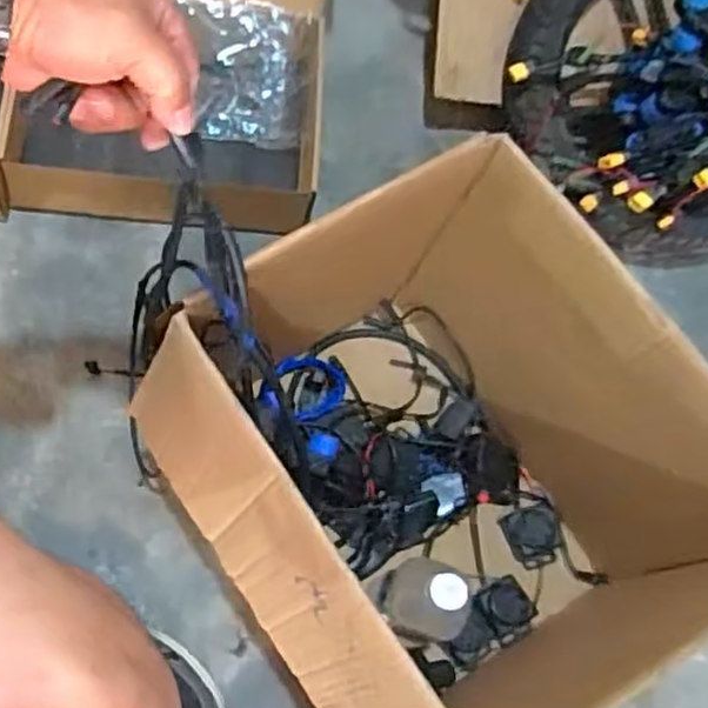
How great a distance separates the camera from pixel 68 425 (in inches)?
31.53

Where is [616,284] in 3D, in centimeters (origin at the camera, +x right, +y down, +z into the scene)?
(19.2, -4.9, 69.3)

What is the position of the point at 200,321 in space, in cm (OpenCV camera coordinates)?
(-12.4, -2.4, 61.5)

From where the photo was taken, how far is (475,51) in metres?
1.008

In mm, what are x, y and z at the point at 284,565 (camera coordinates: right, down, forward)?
(-56, 161, 586)

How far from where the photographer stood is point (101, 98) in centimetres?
40.7

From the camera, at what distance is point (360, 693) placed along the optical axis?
57.6 centimetres

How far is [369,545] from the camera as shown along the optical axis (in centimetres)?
81.1

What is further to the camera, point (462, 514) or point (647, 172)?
point (647, 172)

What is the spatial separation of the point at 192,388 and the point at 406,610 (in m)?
0.290

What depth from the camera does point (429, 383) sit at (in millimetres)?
908

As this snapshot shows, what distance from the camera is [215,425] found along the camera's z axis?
58.7 cm

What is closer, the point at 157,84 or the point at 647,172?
the point at 157,84

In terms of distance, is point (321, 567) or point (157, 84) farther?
point (321, 567)

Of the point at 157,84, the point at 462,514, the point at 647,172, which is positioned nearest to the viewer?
the point at 157,84

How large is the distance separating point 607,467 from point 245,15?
649mm

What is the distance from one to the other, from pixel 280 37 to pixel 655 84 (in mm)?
407

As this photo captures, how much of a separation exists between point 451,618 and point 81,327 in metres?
0.490

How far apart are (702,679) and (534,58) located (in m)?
0.683

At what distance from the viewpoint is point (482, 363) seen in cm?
89.6

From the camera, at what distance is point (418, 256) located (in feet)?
2.753

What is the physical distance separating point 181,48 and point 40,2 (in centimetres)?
7.7

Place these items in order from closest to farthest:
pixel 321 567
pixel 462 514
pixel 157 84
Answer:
pixel 157 84 < pixel 321 567 < pixel 462 514
